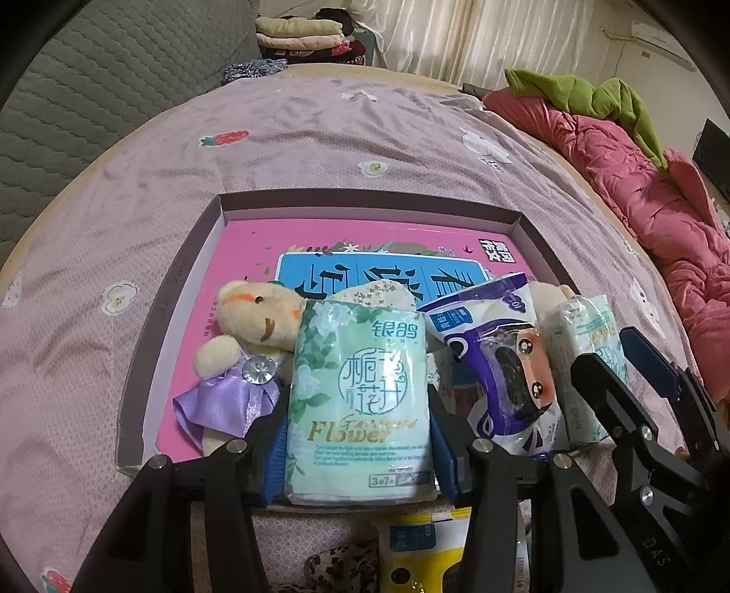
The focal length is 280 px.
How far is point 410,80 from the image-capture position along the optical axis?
86.4cm

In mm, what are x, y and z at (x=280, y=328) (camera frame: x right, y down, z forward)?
(-38, 5, 127)

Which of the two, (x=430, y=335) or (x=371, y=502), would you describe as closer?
(x=371, y=502)

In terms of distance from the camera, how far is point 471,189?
0.297 metres

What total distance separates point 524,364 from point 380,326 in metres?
0.081

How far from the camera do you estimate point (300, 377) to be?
0.099 meters

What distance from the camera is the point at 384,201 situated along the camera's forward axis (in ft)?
0.779

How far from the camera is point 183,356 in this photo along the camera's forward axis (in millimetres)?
147

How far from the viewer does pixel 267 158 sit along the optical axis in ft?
0.959

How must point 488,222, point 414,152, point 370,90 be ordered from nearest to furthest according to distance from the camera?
point 488,222 < point 414,152 < point 370,90

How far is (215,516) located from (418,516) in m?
0.103

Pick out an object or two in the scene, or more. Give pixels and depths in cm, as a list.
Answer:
- teddy bear (241,351): 12.5 cm

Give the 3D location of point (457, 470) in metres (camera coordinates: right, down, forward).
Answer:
(0.027, 0.043, 0.068)

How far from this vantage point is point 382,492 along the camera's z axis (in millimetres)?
79

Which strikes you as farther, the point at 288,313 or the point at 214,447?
the point at 288,313

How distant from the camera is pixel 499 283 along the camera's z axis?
15.8 centimetres

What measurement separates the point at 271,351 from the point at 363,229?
0.151 metres

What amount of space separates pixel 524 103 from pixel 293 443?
106.1 cm
